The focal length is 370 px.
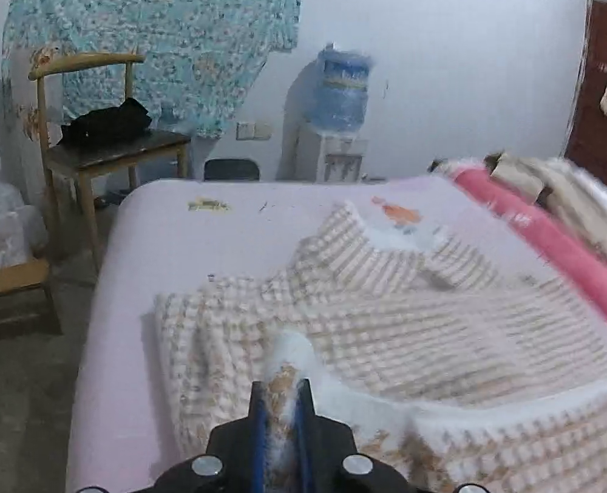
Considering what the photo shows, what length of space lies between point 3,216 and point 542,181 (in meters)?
1.53

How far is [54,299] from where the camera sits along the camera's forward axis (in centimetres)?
81.6

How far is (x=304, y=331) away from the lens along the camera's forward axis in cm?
25.6

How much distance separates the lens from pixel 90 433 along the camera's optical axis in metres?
0.19

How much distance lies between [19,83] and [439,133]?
2111mm

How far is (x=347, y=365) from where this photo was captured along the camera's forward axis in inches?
9.29

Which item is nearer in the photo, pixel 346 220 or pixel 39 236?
pixel 346 220

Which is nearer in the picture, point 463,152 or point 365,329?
point 365,329

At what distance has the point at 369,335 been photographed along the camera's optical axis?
260mm

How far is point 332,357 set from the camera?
241 millimetres

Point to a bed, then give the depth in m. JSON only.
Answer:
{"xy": [127, 320], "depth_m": 0.284}

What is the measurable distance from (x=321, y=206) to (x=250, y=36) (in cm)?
134.6

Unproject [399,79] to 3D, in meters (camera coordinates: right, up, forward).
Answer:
(0.515, 0.896, 1.805)

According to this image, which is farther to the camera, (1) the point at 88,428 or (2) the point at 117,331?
(2) the point at 117,331

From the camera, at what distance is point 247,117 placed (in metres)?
1.70

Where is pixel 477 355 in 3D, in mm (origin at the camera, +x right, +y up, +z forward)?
(132, -77, 251)

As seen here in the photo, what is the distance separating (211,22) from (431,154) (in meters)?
1.39

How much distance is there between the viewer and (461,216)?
22.86 inches
